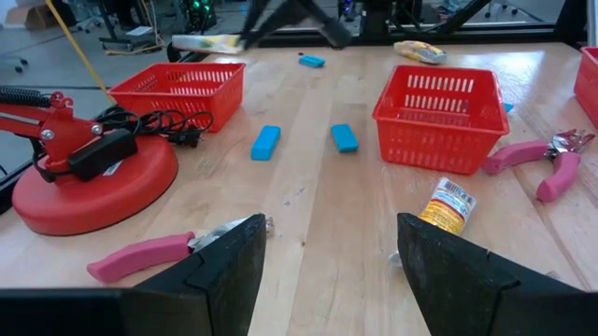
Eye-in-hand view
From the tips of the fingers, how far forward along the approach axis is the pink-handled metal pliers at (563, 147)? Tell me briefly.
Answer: Approx. 19.0 centimetres.
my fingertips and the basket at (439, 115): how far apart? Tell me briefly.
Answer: About 33.4 centimetres from the basket at (439, 115).
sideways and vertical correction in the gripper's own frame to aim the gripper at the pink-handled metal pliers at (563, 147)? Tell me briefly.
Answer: The gripper should go 24.8 centimetres right and 2.3 centimetres down.
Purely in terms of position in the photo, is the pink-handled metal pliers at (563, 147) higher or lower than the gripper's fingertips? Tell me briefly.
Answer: In the photo, the pink-handled metal pliers at (563, 147) appears higher than the gripper's fingertips.
